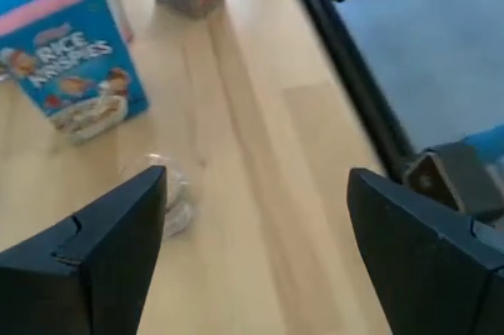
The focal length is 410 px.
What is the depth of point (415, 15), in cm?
151.3
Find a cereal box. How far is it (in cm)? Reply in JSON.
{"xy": [55, 40], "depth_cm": 25.2}
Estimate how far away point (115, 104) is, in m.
0.32
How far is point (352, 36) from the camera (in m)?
0.37
